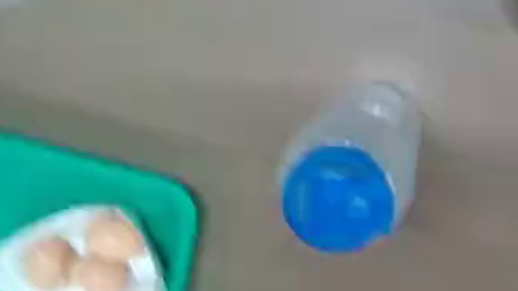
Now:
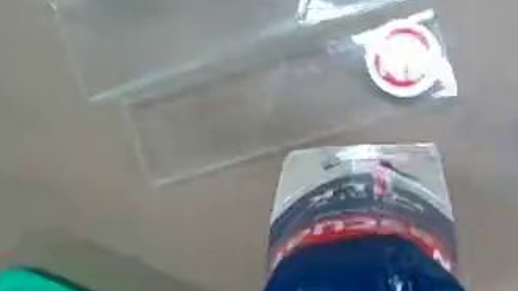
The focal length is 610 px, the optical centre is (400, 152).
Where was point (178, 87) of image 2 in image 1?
out of view
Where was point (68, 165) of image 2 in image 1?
out of view
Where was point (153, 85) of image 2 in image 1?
out of view
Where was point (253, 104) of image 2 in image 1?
out of view
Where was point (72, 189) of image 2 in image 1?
out of view
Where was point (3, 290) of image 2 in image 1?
out of view
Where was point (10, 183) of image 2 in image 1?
out of view
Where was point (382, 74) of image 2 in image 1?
out of view
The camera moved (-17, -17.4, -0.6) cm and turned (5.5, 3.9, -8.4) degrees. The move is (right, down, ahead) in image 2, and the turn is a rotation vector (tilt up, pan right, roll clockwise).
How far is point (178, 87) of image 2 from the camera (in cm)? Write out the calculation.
Match in image 1: out of view, so can't triangulate
Depth ≈ 56.4 cm
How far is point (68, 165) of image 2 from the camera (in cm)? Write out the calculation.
Match in image 1: out of view, so can't triangulate
Depth ≈ 57.4 cm
